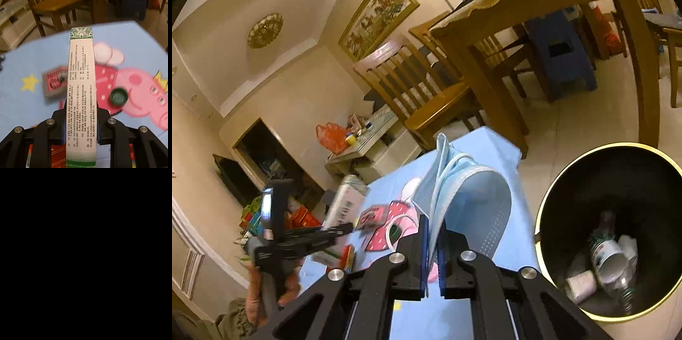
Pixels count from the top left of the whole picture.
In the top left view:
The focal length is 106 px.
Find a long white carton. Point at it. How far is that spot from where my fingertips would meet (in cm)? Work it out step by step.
Where the fingertips would meet: pixel (79, 102), depth ≈ 13.1 cm
Long white carton: pixel (81, 87), depth ≈ 8.0 cm
Forward = object depth − fingertip depth = 8.0 − 13.1 = -5.1 cm
Right of the fingertips ≈ 0.1 cm
Down from the fingertips ≈ -2.5 cm
Distance = √(forward² + right² + down²) = √((-5.1)² + 0.1² + (-2.5)²) = 5.7 cm
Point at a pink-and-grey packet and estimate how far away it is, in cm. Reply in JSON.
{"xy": [56, 83], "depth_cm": 19.1}
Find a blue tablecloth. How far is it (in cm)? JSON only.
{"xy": [6, 108], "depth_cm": 20.0}
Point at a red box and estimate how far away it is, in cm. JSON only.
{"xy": [58, 161], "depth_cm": 12.7}
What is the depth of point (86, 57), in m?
0.091
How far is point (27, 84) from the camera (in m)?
0.229
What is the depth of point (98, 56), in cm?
23.3
